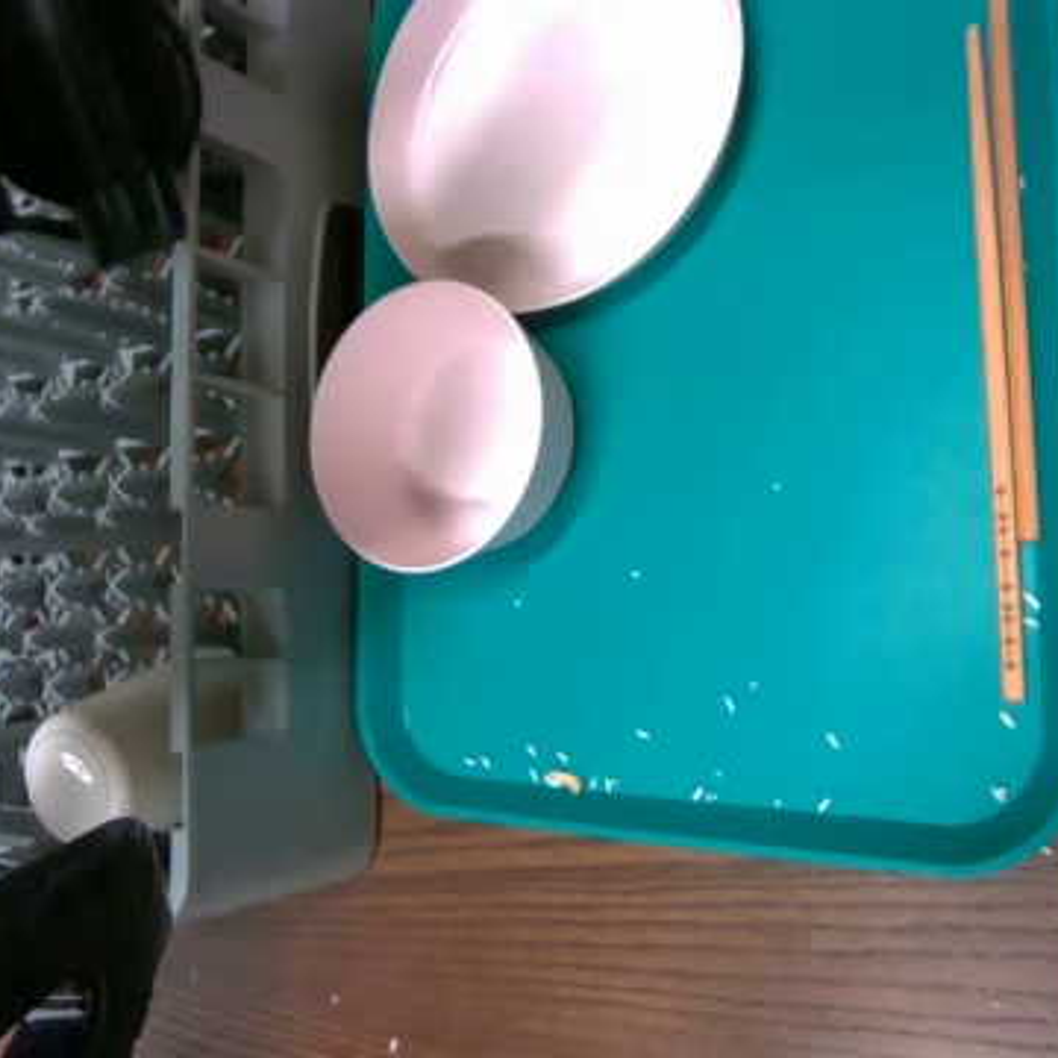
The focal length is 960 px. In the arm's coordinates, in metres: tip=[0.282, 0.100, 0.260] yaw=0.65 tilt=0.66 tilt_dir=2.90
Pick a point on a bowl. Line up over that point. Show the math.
Bowl: pixel (442, 401)
Where the gripper would land: (949, 673)
Error right in the picture: about -0.212 m
Error up in the picture: about 0.112 m
Picture right, in the arm's axes = (cos(yaw), sin(yaw)) = (cos(0.65), sin(0.65)) = (0.796, 0.605)
Picture up, in the arm's axes = (-sin(yaw), cos(yaw)) = (-0.605, 0.796)
Move = error right * picture right + error up * picture up = -0.212 * (0.796, 0.605) + 0.112 * (-0.605, 0.796) = (-0.237, -0.039) m
Target = tip + move = (0.282, 0.100) + (-0.237, -0.039) = (0.045, 0.061) m
Length of the move = sqrt((-0.237)^2 + (-0.039)^2) = 0.240 m
Lined up before the move (within 0.02 m)? 0.240 >= 0.02, so no
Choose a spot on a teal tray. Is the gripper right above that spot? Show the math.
Teal tray: pixel (736, 612)
Where the gripper would land: (949, 673)
Error right in the picture: about -0.078 m
Error up in the picture: about 0.021 m
Picture right, in the arm's axes = (cos(yaw), sin(yaw)) = (cos(0.65), sin(0.65)) = (0.796, 0.605)
Picture up, in the arm's axes = (-sin(yaw), cos(yaw)) = (-0.605, 0.796)
Move = error right * picture right + error up * picture up = -0.078 * (0.796, 0.605) + 0.021 * (-0.605, 0.796) = (-0.075, -0.030) m
Target = tip + move = (0.282, 0.100) + (-0.075, -0.030) = (0.207, 0.070) m
Length of the move = sqrt((-0.075)^2 + (-0.030)^2) = 0.081 m
Lined up (within 0.02 m)? 0.081 >= 0.02, so no
